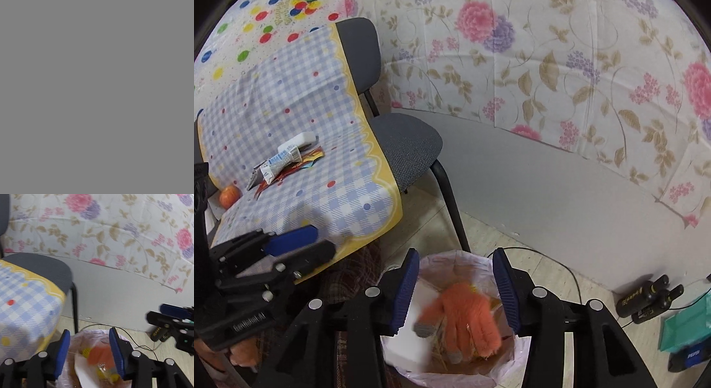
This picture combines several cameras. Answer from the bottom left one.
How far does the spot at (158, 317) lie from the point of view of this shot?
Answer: approx. 0.134 m
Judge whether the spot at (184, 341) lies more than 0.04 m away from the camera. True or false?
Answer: true
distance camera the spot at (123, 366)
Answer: approx. 0.064 m
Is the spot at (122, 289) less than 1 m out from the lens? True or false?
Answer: true
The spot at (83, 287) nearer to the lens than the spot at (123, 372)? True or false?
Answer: false
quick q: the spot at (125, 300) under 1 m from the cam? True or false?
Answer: true
